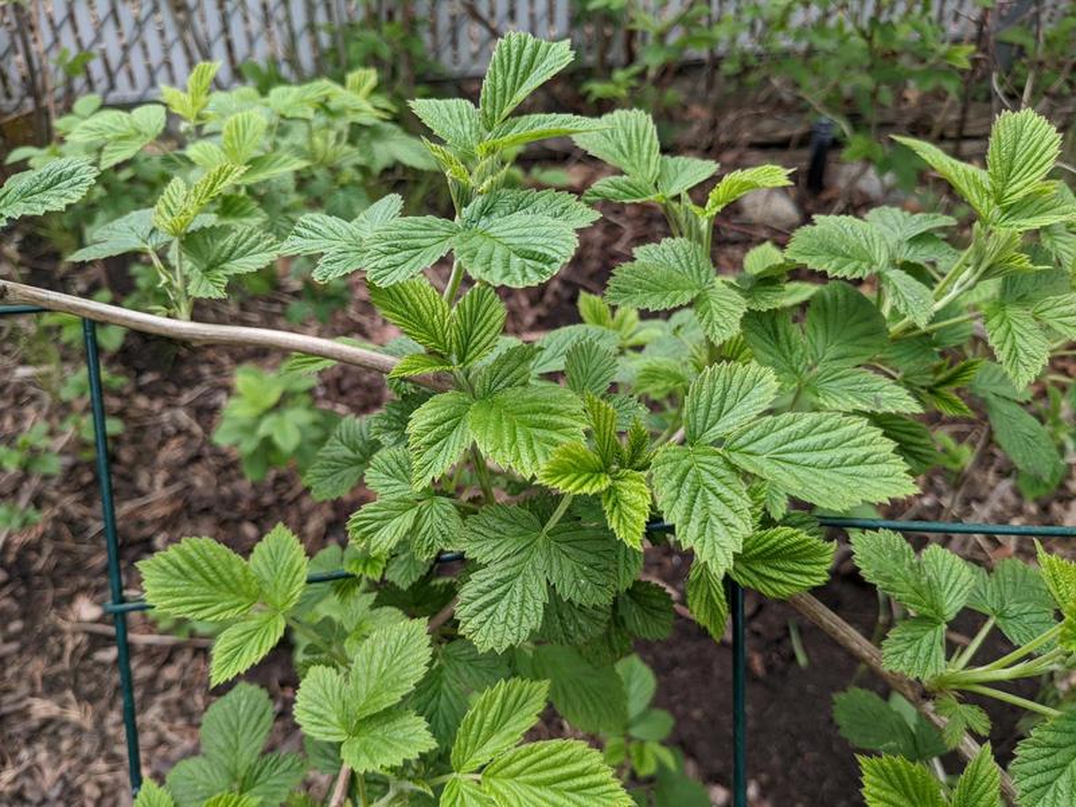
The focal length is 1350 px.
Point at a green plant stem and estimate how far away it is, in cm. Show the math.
Pixel: (1013, 700)
Edges: (963, 687), (1060, 714)
Apparent span = √((1060 - 963)² + (714 - 687)²) = 101 px
Actual span ≈ 3.9 cm
Depth = focal length · actual span / apparent span = 1350 · 3.9 / 101 = 52.1 cm
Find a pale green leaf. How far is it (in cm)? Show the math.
Pixel: (822, 459)
Edges: (728, 439), (912, 480)
Apparent span = √((912 - 728)² + (480 - 439)²) = 189 px
Actual span ≈ 7.0 cm
Depth = focal length · actual span / apparent span = 1350 · 7.0 / 189 = 50.0 cm
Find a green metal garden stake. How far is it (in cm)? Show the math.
Pixel: (110, 545)
Edges: (86, 319), (135, 791)
Apparent span = √((135 - 86)² + (791 - 319)²) = 475 px
Actual span ≈ 21.3 cm
Depth = focal length · actual span / apparent span = 1350 · 21.3 / 475 = 60.5 cm
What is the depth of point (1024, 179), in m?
0.54
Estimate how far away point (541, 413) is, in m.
0.51
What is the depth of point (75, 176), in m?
0.55
